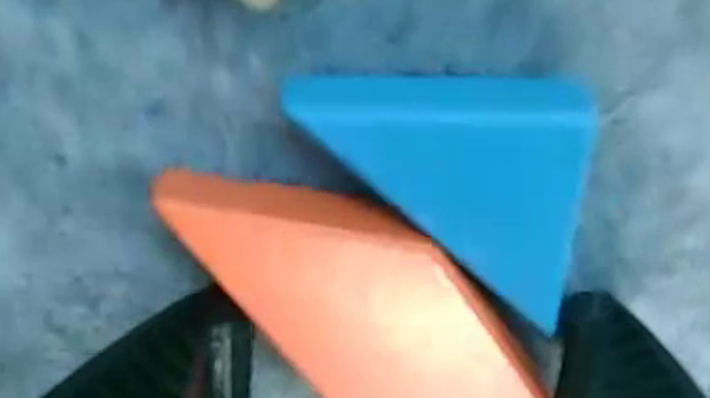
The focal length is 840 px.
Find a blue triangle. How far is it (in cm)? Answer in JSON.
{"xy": [469, 167], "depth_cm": 9.4}
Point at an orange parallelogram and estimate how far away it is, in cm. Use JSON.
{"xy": [376, 324], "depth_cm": 10.7}
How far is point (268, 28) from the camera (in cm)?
9.7
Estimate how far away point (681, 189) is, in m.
0.106
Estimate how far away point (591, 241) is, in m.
0.110
